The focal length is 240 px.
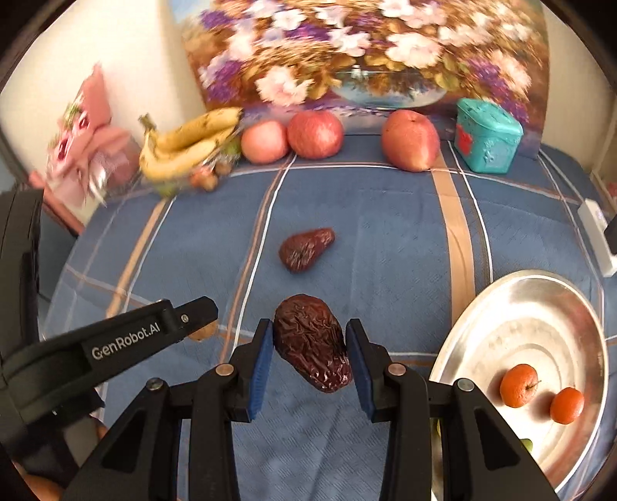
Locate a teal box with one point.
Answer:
(486,135)

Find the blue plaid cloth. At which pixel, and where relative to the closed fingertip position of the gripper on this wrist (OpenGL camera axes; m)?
(385, 239), offset (0.074, 0.061, -0.091)

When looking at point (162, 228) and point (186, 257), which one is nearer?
point (186, 257)

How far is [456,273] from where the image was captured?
7.29 inches

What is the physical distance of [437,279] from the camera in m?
0.188

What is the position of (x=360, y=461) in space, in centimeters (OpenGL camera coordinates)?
(4.1, -15.2, -13.3)

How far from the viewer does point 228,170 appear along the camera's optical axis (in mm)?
338

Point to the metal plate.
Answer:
(531, 308)

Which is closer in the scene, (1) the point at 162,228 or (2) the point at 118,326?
(2) the point at 118,326

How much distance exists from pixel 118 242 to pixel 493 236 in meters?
0.579

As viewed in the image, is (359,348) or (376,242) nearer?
(359,348)

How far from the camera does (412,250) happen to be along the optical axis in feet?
0.679

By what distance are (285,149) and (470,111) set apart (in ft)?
0.874

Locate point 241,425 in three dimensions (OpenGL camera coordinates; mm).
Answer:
(-58, -139, -166)

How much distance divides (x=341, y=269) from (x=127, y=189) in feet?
1.940

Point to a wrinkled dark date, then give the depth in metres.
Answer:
[311, 342], 0.117 metres

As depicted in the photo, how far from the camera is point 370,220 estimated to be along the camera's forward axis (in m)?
0.235

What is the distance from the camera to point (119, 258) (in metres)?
0.321

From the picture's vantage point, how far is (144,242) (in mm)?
319

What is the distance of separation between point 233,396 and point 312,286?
0.155 m

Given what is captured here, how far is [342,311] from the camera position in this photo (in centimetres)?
20.0
